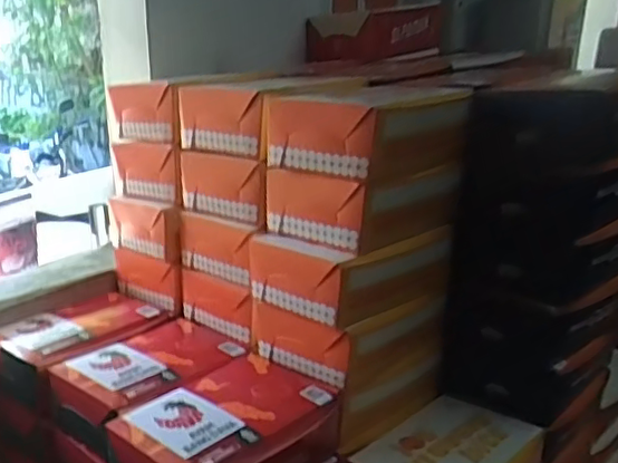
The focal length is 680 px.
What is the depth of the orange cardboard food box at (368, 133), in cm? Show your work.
Edges: (264, 132), (464, 132)
Actual span ~ 18.1 cm
Span in pixels = 464 - 264 = 200 px
Depth = focal length * actual span / span in pixels = 680 * 18.1 / 200 = 61.5 cm
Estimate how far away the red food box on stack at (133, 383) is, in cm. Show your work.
Edges: (59, 428), (198, 325)
Actual span ~ 17.0 cm
Span in pixels = sqrt((198 - 59)**2 + (428 - 325)**2) = 173 px
Depth = focal length * actual span / span in pixels = 680 * 17.0 / 173 = 66.8 cm
